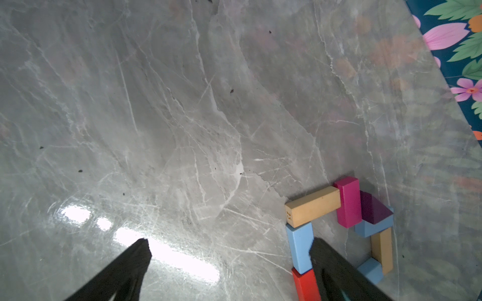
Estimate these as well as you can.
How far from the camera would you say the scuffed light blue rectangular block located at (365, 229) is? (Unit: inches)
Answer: 9.6
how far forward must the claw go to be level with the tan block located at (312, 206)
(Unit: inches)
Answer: 3.8
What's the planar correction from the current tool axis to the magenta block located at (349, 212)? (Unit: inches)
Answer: right: 6.2, down: 3.4
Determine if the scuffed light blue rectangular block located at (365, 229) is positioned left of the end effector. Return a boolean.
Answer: false
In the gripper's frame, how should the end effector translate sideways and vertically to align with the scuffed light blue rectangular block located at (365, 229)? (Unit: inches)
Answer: right: 7.5, down: 4.6
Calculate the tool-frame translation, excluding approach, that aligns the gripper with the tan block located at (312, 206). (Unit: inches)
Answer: right: 3.8, down: 2.5
